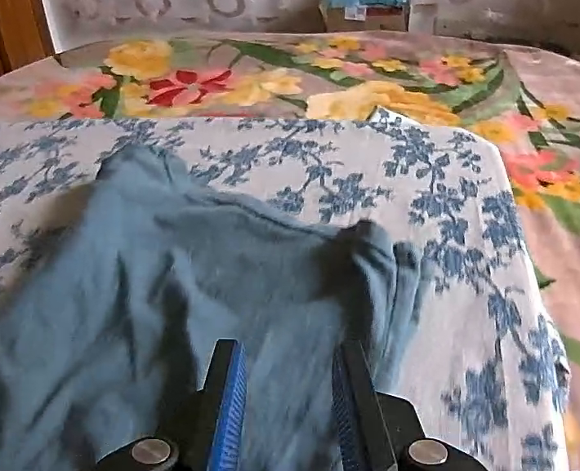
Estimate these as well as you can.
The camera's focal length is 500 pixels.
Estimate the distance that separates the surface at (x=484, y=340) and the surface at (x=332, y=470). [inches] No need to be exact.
4 in.
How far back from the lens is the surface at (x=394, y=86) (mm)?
1058 mm.
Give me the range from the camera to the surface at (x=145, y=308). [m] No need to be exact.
0.25 m.
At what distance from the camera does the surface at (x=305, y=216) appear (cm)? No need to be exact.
31 cm.
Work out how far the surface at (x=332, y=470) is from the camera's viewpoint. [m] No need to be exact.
0.18 m.
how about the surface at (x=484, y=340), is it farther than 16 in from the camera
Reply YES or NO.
NO.
